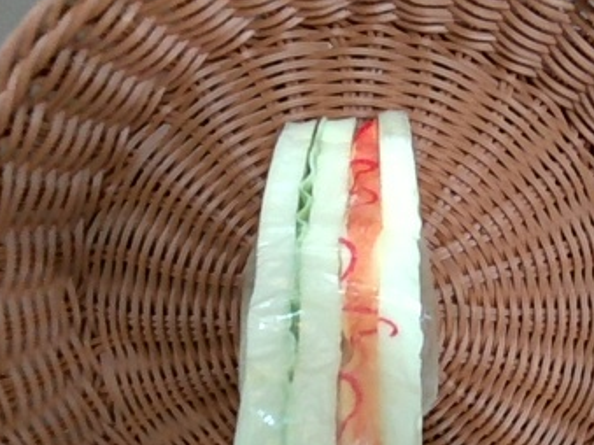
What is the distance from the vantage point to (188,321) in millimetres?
272

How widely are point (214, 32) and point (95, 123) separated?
2.12 inches

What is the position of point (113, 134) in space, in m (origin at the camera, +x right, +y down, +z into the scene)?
(-0.067, -0.032, 0.265)

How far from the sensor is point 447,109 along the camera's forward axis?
0.26 meters

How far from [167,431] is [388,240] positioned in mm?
144

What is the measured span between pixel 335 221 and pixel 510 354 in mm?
116

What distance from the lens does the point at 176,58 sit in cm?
25.7

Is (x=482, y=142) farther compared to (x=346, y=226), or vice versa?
(x=482, y=142)

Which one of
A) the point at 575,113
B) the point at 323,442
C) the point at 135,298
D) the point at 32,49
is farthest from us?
the point at 135,298

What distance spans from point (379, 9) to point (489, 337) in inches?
5.14

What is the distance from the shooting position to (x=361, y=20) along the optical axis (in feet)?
0.84

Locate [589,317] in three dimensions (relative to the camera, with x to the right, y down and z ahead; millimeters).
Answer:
(117, 38, 259)

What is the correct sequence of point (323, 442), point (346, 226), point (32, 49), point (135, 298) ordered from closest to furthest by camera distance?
point (323, 442) < point (346, 226) < point (32, 49) < point (135, 298)

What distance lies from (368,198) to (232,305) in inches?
3.85

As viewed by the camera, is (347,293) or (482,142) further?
(482,142)

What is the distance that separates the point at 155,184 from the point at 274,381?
0.12 m

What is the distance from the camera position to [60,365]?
27.1cm

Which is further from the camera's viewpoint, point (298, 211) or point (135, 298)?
point (135, 298)

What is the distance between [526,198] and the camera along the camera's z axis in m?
0.26

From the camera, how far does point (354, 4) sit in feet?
0.83

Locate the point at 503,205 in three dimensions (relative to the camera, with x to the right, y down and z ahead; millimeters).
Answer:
(80, -6, 257)

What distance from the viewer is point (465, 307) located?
26.1 centimetres

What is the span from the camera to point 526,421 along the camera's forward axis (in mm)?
263
